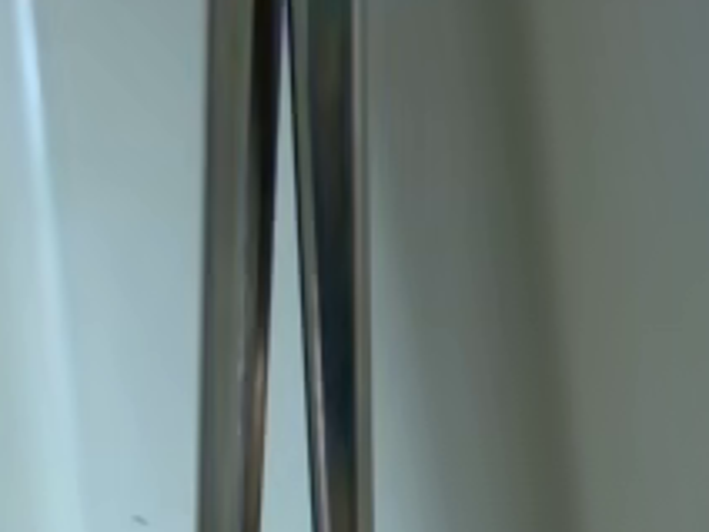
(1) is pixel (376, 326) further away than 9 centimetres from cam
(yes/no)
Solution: Yes.
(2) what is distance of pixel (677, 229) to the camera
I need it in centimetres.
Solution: About 15.8 centimetres.
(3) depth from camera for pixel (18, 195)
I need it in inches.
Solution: About 5.8 inches.
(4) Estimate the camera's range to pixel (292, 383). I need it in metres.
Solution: About 0.155 metres.
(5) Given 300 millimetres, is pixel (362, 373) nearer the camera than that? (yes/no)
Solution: Yes.
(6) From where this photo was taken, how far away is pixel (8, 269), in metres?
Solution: About 0.145 metres.
